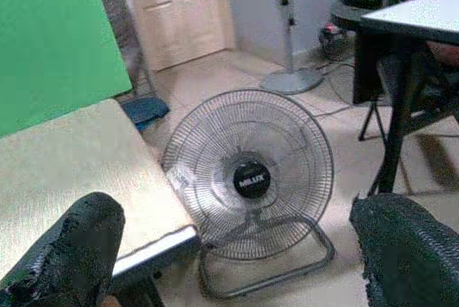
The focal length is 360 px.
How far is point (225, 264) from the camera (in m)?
1.017
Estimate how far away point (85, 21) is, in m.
0.462
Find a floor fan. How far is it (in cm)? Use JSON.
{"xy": [251, 176], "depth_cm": 81.6}
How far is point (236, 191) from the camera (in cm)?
83.5
